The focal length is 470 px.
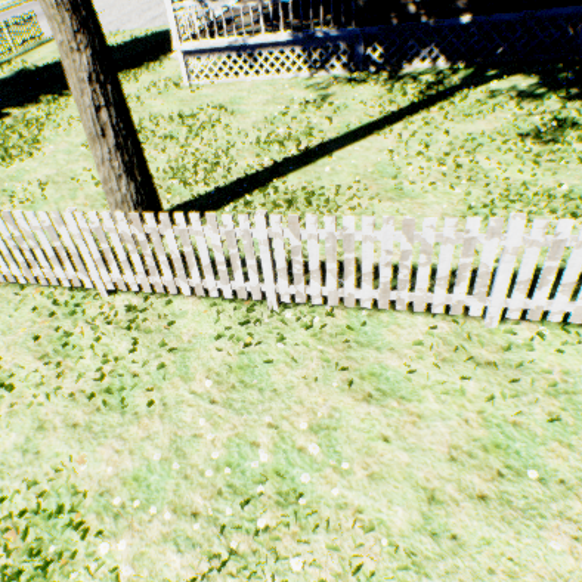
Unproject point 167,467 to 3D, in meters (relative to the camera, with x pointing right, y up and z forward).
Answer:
(-1.21, -1.71, 4.41)

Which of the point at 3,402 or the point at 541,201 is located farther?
the point at 541,201

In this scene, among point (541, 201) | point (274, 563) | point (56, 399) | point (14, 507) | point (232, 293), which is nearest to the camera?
point (274, 563)

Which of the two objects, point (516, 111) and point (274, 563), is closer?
point (274, 563)

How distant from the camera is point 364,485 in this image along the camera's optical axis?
4.18 meters

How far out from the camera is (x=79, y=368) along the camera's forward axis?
18.1ft

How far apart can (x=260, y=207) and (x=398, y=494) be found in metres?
5.24

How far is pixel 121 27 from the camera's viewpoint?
75.0 ft

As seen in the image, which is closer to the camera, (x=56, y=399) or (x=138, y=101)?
(x=56, y=399)

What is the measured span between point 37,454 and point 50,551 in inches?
43.3

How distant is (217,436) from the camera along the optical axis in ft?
15.2

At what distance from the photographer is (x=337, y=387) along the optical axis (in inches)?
198

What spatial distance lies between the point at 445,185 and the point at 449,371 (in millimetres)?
3993

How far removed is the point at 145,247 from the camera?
5.78 m

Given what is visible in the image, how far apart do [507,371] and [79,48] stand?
20.5 feet

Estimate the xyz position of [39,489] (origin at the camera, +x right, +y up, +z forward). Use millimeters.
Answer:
(-2458, -1936, 4301)

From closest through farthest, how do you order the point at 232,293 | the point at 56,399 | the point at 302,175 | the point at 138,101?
1. the point at 56,399
2. the point at 232,293
3. the point at 302,175
4. the point at 138,101

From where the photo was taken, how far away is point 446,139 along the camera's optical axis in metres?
9.36

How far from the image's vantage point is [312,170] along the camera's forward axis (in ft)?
29.3

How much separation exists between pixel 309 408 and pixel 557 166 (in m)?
6.15

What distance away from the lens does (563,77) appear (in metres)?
11.1

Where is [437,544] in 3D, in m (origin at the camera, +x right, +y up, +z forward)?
(1.13, -2.00, 3.77)

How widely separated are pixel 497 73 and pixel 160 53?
11.9 m
